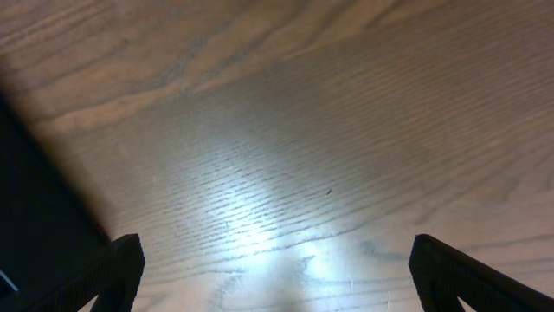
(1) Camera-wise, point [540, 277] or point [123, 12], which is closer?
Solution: Point [123, 12].
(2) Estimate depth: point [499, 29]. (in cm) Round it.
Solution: About 20 centimeters.
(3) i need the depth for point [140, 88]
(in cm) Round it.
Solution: About 23 centimeters.
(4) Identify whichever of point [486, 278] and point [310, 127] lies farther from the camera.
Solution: Point [310, 127].
